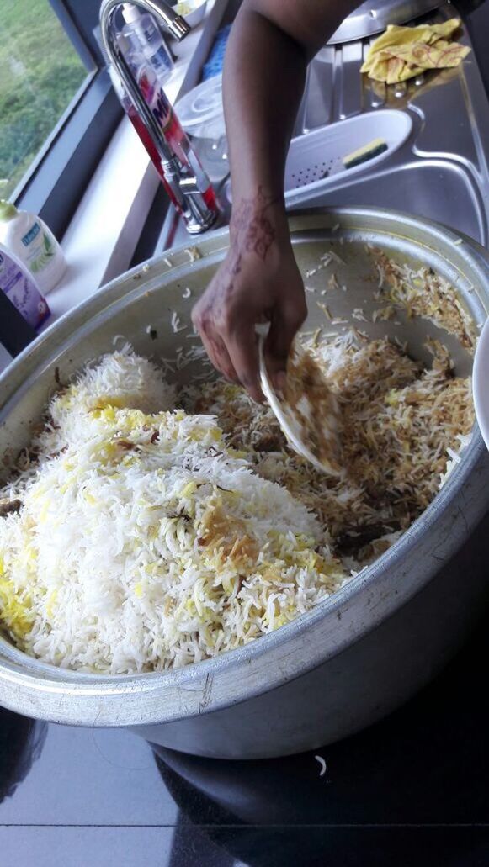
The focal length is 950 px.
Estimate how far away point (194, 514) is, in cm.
91.1
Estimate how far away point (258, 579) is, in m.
0.873
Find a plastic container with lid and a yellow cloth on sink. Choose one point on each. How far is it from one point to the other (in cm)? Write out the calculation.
Plastic container with lid: at (206, 124), depth ≈ 150.4 cm
Yellow cloth on sink: at (413, 51), depth ≈ 143.3 cm
Gap in the image plane ≈ 32.9 cm
Depth gap = 150.4 − 143.3 = 7.1 cm
Straight-line distance = √(gap in the image plane² + depth gap²) = √(32.9² + 7.1²) = 33.7 cm
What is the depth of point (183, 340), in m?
1.214
